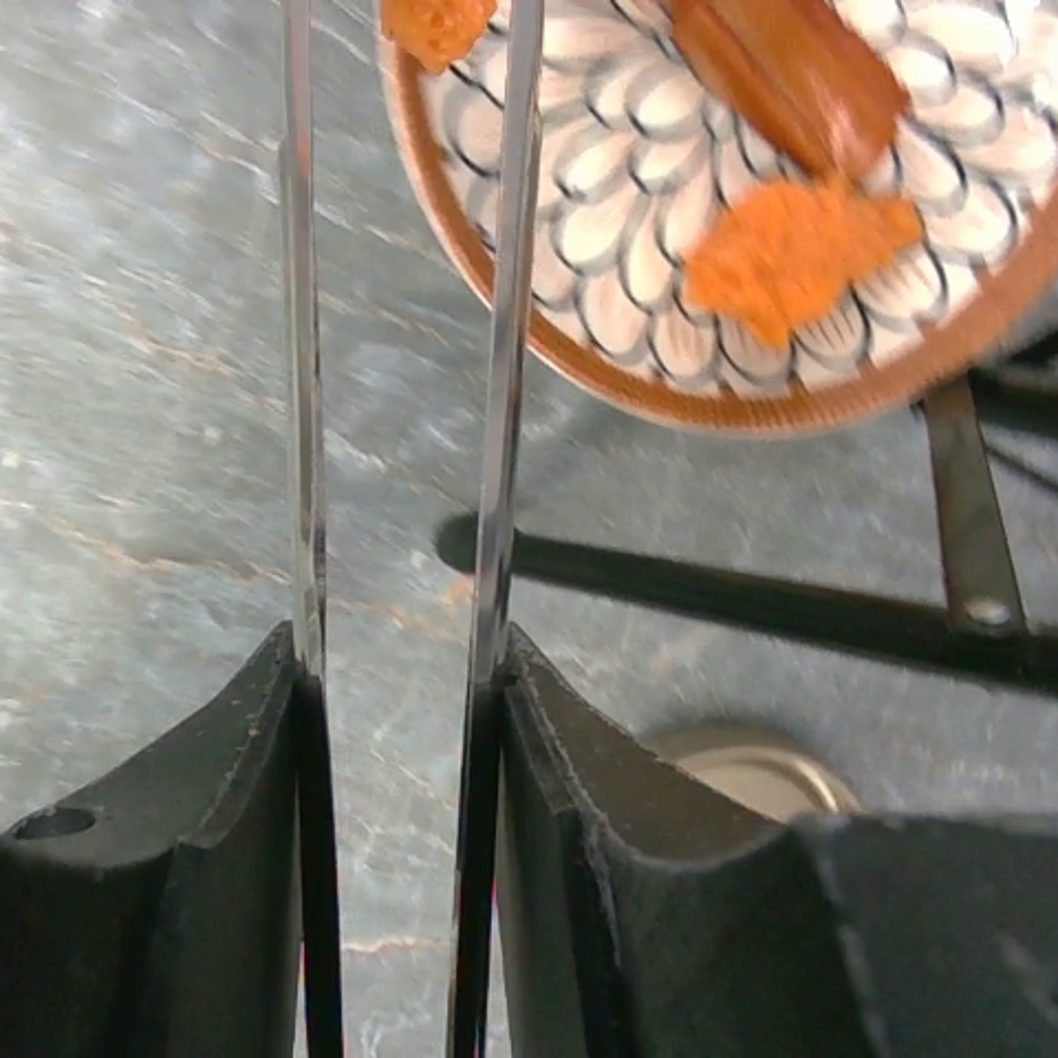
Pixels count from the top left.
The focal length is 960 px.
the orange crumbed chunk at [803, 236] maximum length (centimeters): 5.0
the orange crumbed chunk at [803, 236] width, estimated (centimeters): 3.5
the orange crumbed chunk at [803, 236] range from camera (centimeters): 24.3
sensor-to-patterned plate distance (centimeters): 26.3
